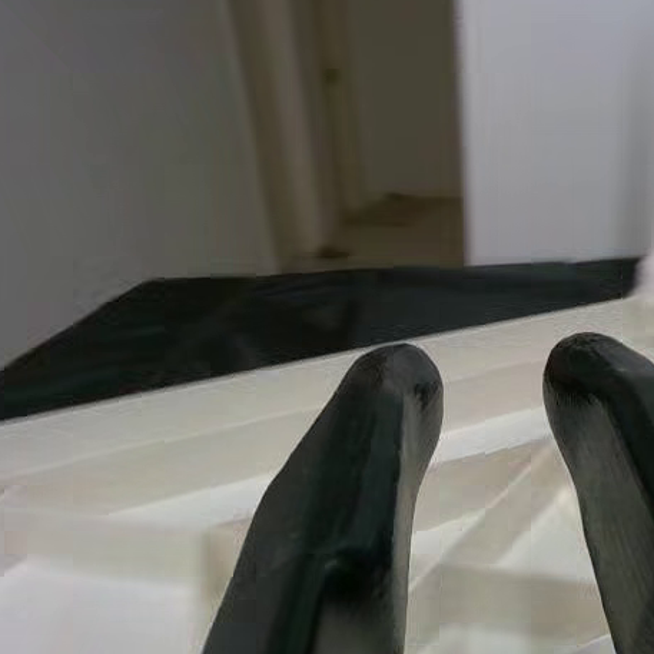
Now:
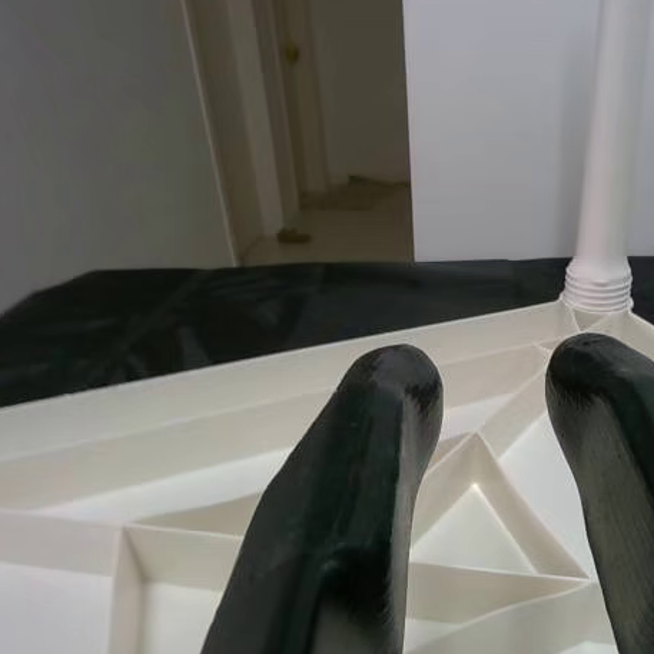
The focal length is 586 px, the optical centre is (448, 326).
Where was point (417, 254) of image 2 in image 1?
[473, 257]
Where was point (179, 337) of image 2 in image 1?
[237, 342]
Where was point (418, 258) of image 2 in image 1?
[473, 261]
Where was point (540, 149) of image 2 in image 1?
[599, 146]
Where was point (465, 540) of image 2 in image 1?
[560, 548]
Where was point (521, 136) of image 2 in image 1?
[579, 133]
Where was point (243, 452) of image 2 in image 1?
hidden
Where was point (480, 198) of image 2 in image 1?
[536, 198]
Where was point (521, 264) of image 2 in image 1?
[581, 265]
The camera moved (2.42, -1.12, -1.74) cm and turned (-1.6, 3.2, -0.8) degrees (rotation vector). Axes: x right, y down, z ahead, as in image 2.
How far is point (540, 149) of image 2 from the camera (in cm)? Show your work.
In image 1: (599, 146)
Lens distortion: small
Without the rotation = (599, 146) rotated by (1.6, -3.2, 0.8) degrees = (568, 132)
Disparity in x = 568 - 540 = 28 px
Pixels from centre = 568 - 448 = 120 px
Depth = (focal length * move right - pixels from centre * move ahead) / disparity = (586 * 2.42 - 120 * (-1.74)) / 28 = (1418.12 - (-208.8)) / 28 = 1626.92 / 28 = 58.1 cm
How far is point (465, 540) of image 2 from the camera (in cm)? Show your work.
In image 1: (560, 548)
Lens distortion: small
Without the rotation = (560, 548) rotated by (1.6, -3.2, 0.8) degrees = (523, 529)
Disparity in x = 523 - 465 = 58 px
Pixels from centre = 523 - 448 = 75 px
Depth = (focal length * move right - pixels from centre * move ahead) / disparity = (586 * 2.42 - 75 * (-1.74)) / 58 = (1418.12 - (-130.5)) / 58 = 1548.62 / 58 = 26.7 cm
